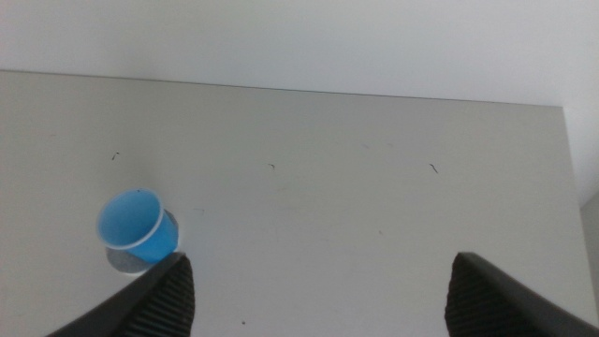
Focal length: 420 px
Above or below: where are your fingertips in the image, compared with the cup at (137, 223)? Below
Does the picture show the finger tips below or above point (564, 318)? Above
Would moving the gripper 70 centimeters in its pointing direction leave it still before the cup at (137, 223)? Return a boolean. False
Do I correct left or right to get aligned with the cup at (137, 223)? Left
